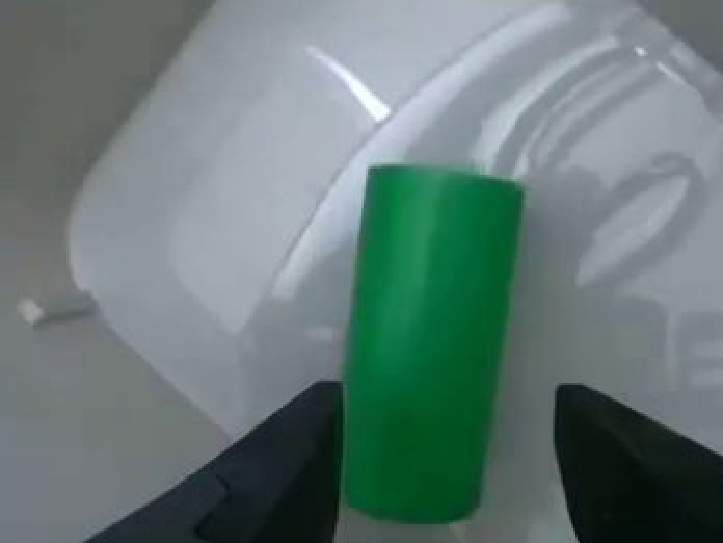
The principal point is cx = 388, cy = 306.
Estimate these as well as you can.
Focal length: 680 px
Tell me the coordinates of the green cylinder in the camera's frame of reference, where the axes are x right, y down, z forward, in mm.
Answer:
8, 6, 120
